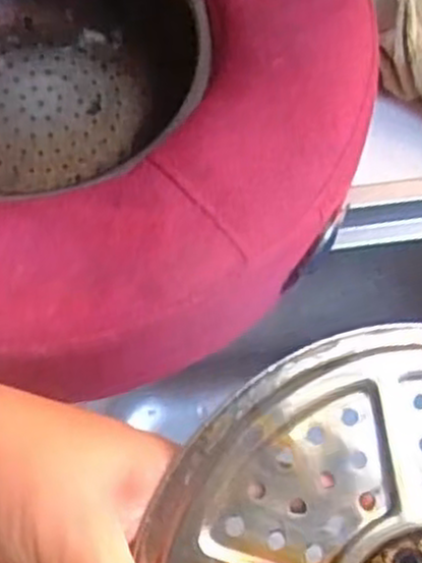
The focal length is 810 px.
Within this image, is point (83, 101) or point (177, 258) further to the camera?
point (83, 101)

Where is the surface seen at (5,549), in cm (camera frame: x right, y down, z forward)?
(-6.3, 8.2, 24.8)

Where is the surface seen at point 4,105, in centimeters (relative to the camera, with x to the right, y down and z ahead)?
(-13.6, -11.6, 53.2)

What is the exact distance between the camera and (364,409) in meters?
0.28

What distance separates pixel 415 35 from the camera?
0.57 metres

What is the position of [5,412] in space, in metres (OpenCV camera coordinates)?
(-0.066, 0.042, 0.259)

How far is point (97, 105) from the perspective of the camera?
53.3 centimetres

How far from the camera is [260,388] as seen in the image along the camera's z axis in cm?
27.7

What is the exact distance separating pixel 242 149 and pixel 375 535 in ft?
0.72

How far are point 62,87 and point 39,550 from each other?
0.36 meters

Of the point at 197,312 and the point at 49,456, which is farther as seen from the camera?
the point at 197,312

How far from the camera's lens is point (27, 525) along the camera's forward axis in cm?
24.7

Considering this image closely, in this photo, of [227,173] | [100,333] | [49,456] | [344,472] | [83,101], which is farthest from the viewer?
[83,101]

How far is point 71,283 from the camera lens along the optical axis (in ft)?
1.26

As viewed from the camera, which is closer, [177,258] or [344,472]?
[344,472]

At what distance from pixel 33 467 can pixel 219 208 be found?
0.20 meters

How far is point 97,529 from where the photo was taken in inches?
9.87

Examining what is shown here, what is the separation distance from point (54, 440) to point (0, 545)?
35 millimetres

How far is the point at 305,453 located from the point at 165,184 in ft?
0.60

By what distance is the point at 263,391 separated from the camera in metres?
0.28

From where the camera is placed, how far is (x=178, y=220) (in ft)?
1.32

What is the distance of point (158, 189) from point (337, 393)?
0.567 feet

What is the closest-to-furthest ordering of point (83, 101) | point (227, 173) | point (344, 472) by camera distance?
point (344, 472), point (227, 173), point (83, 101)
